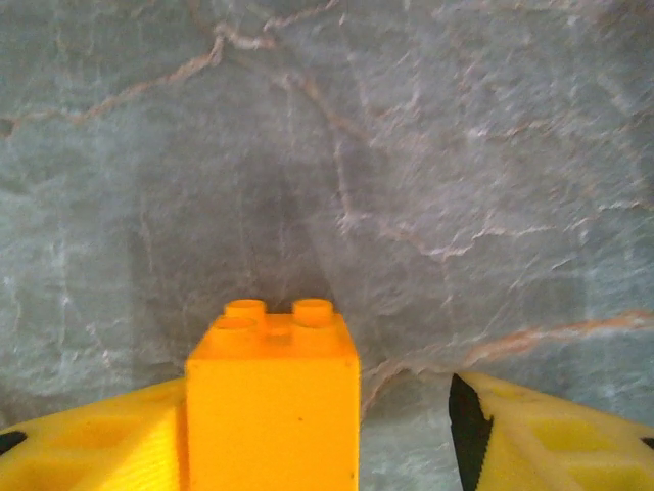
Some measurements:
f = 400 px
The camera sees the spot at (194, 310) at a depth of 10 cm.
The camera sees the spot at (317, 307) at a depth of 9 cm.
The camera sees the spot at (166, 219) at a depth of 10 cm.
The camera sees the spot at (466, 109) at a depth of 10 cm.
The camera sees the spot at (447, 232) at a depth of 10 cm.
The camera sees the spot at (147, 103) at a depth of 10 cm.
